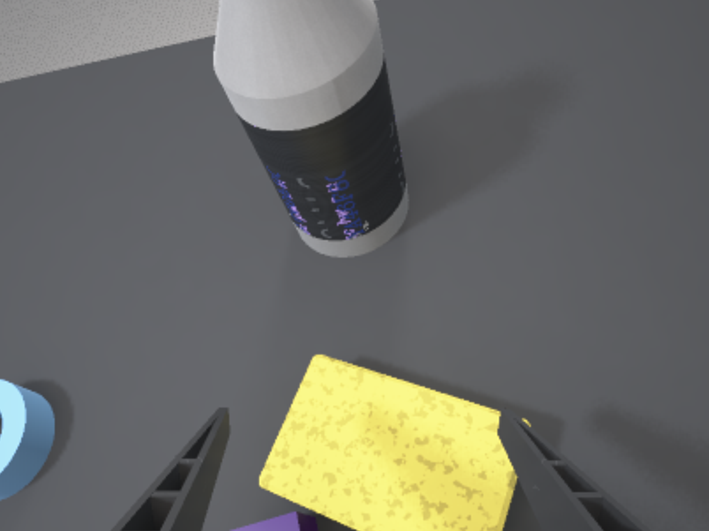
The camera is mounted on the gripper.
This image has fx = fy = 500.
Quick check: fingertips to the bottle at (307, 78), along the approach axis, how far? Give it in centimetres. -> 5.3cm
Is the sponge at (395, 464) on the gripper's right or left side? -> right
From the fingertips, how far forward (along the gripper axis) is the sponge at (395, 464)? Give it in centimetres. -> 2.3cm
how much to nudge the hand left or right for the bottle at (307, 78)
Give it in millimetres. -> left by 17mm
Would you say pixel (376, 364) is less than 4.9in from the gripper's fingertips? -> yes
